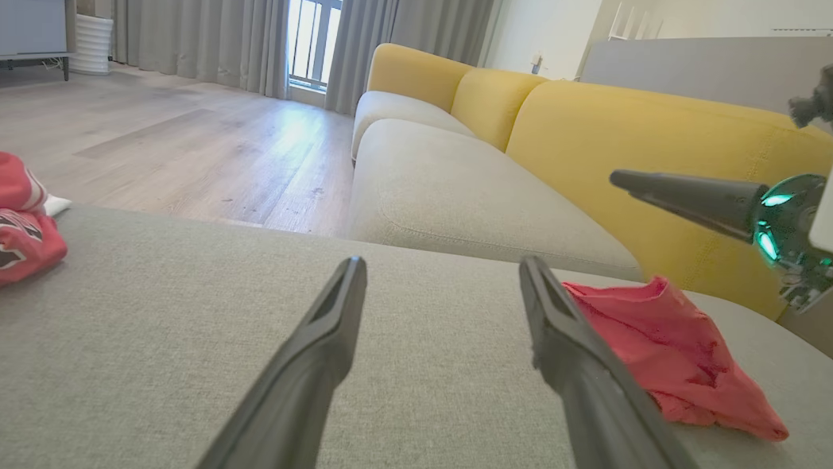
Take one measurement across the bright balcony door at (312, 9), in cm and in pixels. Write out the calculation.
Real span ≈ 44.0 cm
Edges: (289, 6), (340, 14)
Apparent span = √((340 − 289)² + (14 − 6)²) = 52 px
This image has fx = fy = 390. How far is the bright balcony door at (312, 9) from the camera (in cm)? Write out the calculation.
Depth = focal length × real span ÷ apparent span = 390 × 44.0 ÷ 52 = 330.0 cm
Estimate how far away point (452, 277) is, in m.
0.413
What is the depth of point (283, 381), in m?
0.067
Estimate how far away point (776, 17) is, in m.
1.222
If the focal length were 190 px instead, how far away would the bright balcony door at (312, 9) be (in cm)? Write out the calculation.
Depth = focal length × real span ÷ apparent span = 190 × 44.0 ÷ 52 = 160.8 cm
